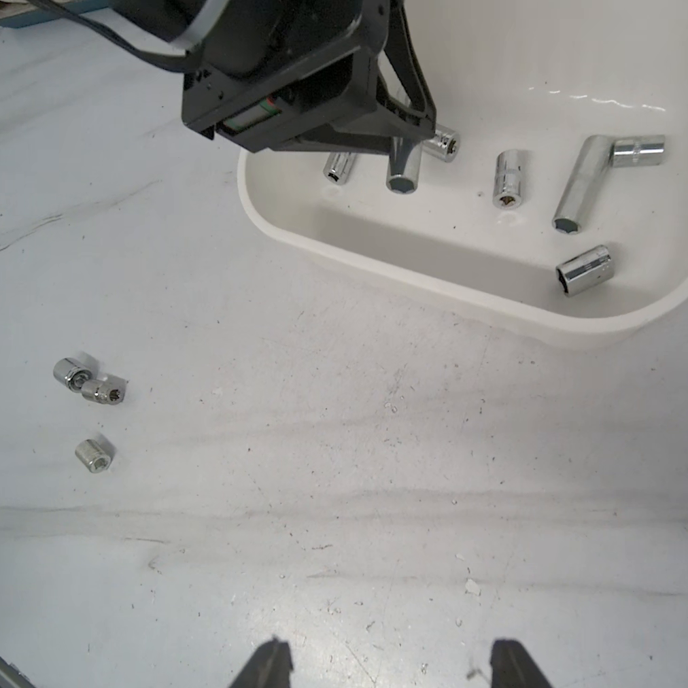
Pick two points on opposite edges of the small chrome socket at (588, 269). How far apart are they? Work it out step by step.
Physical size ~ 2.8 cm
Endpoints: (560, 283), (611, 258)
Size in the image = sqrt((611 - 560)**2 + (283 - 258)**2) = 57 px
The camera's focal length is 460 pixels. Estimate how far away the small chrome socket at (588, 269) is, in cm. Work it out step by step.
Distance from the camera = focal length * physical size / size in the image = 460 * 2.8 / 57 = 22.6 cm
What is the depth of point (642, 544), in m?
0.226
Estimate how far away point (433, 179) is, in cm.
29.6
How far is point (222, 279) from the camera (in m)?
0.337
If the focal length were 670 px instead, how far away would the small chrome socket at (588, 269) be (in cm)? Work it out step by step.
Distance from the camera = focal length * physical size / size in the image = 670 * 2.8 / 57 = 32.9 cm
